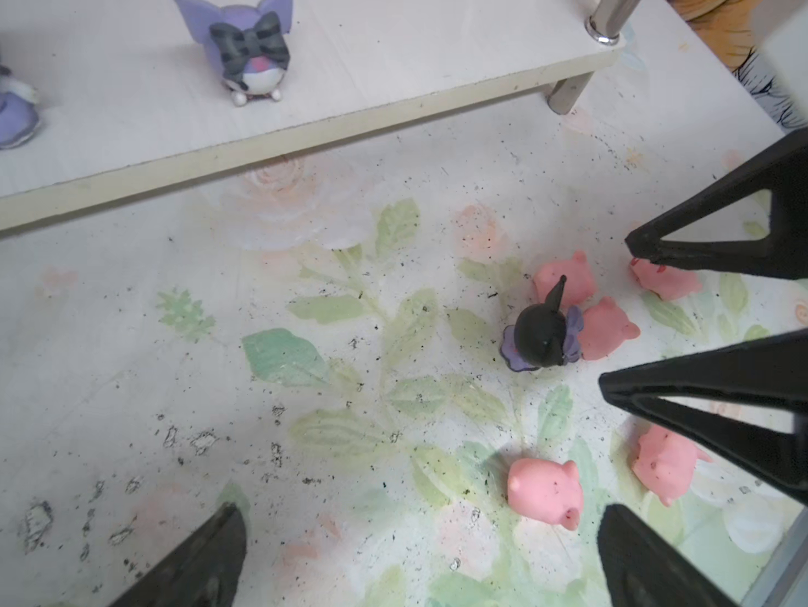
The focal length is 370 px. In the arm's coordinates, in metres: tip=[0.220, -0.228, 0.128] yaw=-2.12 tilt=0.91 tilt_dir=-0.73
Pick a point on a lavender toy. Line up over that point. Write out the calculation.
Lavender toy: at (238, 33)
Spot straight below the gripper: (372, 514)
Gap right in the image ≈ -0.077 m
Gap up in the image ≈ 0.174 m
Image right, in the arm's axes = (cos(yaw), sin(yaw)) = (cos(-2.12), sin(-2.12)) = (-0.522, -0.853)
Image up, in the arm's axes = (-sin(yaw), cos(yaw)) = (0.853, -0.522)
Move = gap right × image right + gap up × image up = -0.077 × (-0.522, -0.853) + 0.174 × (0.853, -0.522) = (0.189, -0.025) m
Target = tip + move = (0.220, -0.228) + (0.189, -0.025) = (0.409, -0.253) m
Distance to move = √(0.189² + (-0.025)²) = 0.191 m
Already lined up (within 0.02 m)? 0.191 ≥ 0.02, so no
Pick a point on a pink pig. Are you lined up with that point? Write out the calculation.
Pink pig: at (546, 498)
Spot straight below the gripper: (372, 514)
Gap right in the image ≈ 0.091 m
Gap up in the image ≈ 0.006 m
Image right, in the arm's axes = (cos(yaw), sin(yaw)) = (cos(-2.12), sin(-2.12)) = (-0.522, -0.853)
Image up, in the arm's axes = (-sin(yaw), cos(yaw)) = (0.853, -0.522)
Move = gap right × image right + gap up × image up = 0.091 × (-0.522, -0.853) + 0.006 × (0.853, -0.522) = (-0.042, -0.081) m
Target = tip + move = (0.220, -0.228) + (-0.042, -0.081) = (0.178, -0.309) m
Distance to move = √((-0.042)² + (-0.081)²) = 0.091 m
Lined up (within 0.02 m)? 0.091 ≥ 0.02, so no
